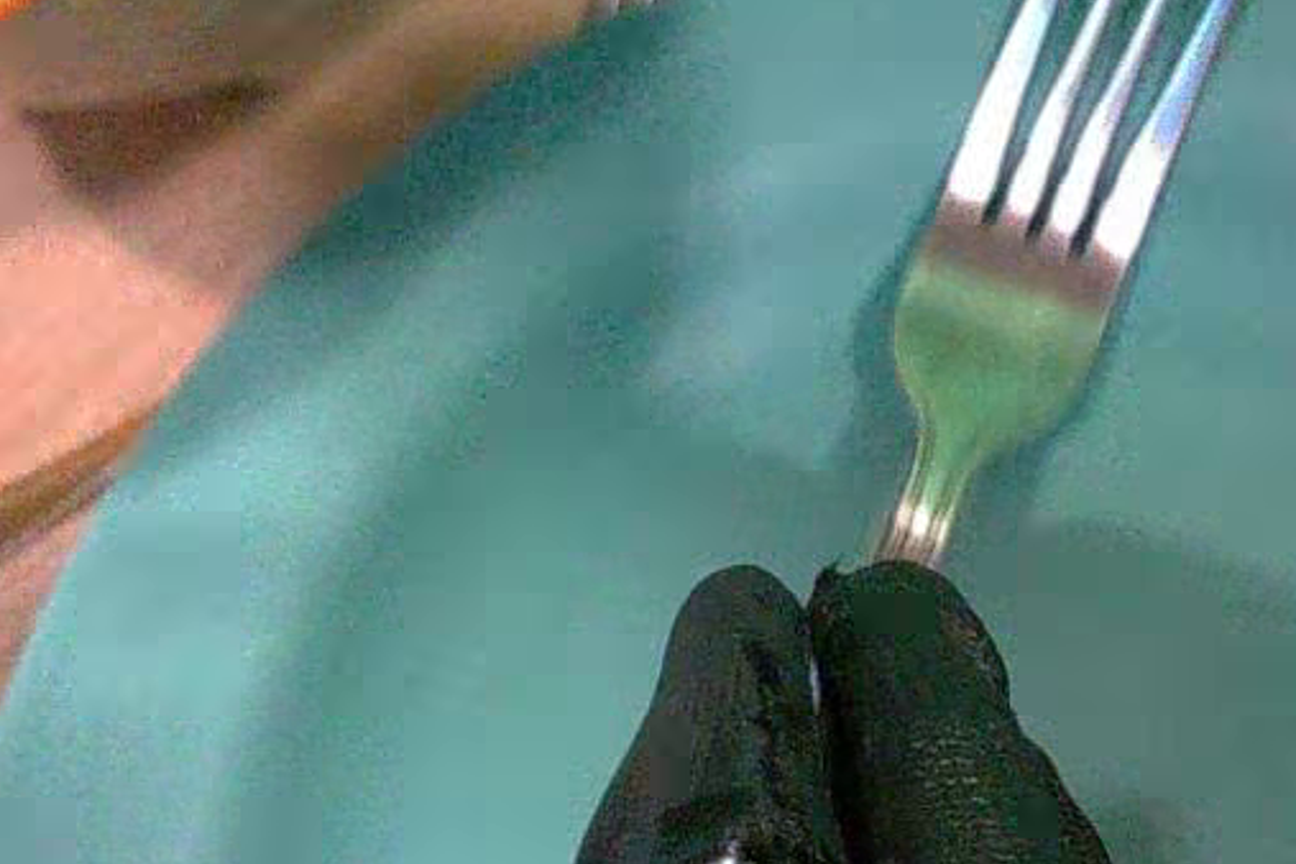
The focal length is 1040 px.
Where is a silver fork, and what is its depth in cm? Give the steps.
Pixel: (1028, 244)
Edges: (943, 195), (1125, 269)
Size in the image = sqrt((1125 - 943)**2 + (269 - 195)**2) = 196 px
True size ~ 2.2 cm
Distance from the camera = focal length * true size / size in the image = 1040 * 2.2 / 196 = 11.7 cm
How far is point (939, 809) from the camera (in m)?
0.065
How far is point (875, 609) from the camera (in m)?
0.088
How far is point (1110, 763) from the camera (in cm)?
10.8
